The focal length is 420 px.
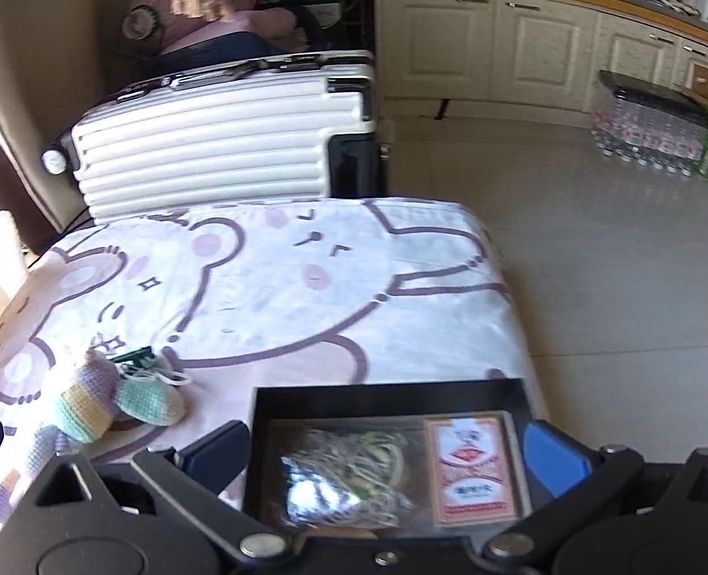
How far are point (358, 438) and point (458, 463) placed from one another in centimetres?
7.6

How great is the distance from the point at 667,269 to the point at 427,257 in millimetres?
608

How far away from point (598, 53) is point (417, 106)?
0.653 m

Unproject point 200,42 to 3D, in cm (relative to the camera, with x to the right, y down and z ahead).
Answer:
(-28.4, -44.6, 64.3)

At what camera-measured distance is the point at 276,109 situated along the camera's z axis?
512 millimetres

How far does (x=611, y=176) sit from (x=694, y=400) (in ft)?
2.439

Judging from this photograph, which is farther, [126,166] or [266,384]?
[126,166]

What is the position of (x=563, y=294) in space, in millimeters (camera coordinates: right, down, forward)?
(362, 9, 674)

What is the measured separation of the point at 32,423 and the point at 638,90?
4.889 ft

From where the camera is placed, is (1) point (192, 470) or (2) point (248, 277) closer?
(1) point (192, 470)

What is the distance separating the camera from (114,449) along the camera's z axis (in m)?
0.325

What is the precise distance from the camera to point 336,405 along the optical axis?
30.2 cm

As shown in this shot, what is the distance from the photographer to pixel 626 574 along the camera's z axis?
3.9cm

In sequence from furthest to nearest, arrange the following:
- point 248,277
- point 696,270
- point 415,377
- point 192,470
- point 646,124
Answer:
1. point 646,124
2. point 696,270
3. point 248,277
4. point 415,377
5. point 192,470

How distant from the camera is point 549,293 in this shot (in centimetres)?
67.7

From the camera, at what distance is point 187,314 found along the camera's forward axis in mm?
449

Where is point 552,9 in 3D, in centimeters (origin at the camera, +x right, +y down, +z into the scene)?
(58.4, -88.1, 100.6)

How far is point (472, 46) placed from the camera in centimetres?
113.5

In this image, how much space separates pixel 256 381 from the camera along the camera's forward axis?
37.6 centimetres

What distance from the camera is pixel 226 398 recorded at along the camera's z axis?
365 mm

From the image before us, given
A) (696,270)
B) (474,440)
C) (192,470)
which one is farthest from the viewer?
(696,270)

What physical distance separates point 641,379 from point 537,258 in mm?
309
